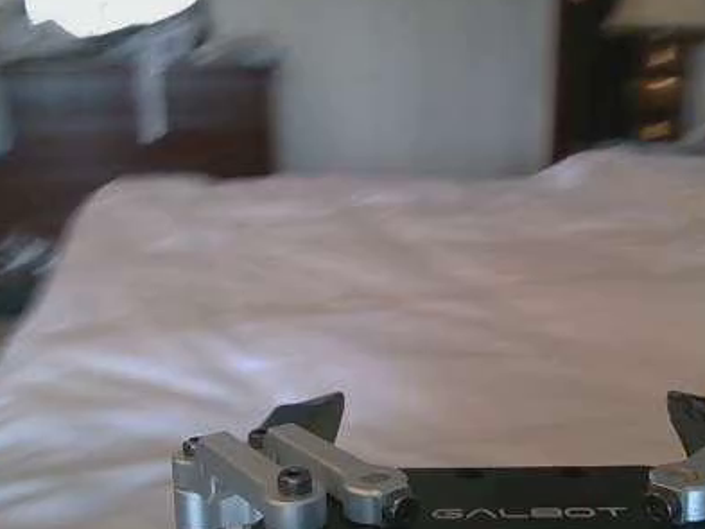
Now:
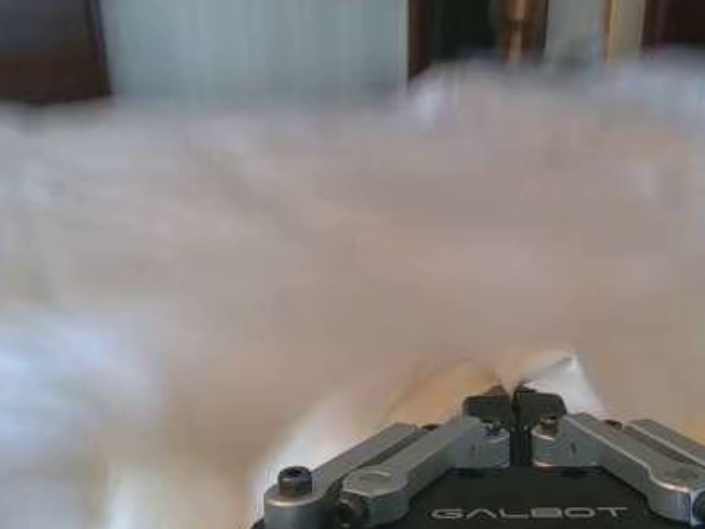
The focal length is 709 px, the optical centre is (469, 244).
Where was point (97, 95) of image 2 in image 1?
[264, 169]
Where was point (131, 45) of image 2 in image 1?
[297, 126]
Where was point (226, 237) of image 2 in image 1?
[375, 285]
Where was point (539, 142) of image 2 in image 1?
[679, 218]
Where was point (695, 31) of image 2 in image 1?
out of view
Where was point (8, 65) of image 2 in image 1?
[193, 141]
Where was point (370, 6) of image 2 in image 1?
[515, 94]
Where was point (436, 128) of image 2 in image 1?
[576, 202]
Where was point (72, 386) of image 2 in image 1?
[235, 397]
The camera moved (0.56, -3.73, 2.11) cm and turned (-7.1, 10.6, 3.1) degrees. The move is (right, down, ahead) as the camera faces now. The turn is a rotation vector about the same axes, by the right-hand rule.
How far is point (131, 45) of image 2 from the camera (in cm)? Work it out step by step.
Match in image 1: (297, 126)
Lens distortion: small
With the camera's turn undone = (297, 126) rotated by (7.1, -10.6, -3.1) degrees = (133, 36)
Disparity in y = 36 - 45 = -9 px, too small to triangulate
Estimated depth: about 316.4 cm
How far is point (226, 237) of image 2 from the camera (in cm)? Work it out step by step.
Match in image 1: (375, 285)
Lens distortion: small
With the camera's turn undone = (375, 285) rotated by (7.1, -10.6, -3.1) degrees = (237, 206)
Disparity in y = 206 - 237 = -31 px
Pixels from centre = 206 - 244 = -38 px
Depth = (focal length * move down - pixels from centre * move ahead) / disparity = (709 * (-3.73) - (-38) * 2.11) / (-31) = (-2644.57 - (-80.18)) / (-31) = -2564.39 / (-31) = 82.7 cm
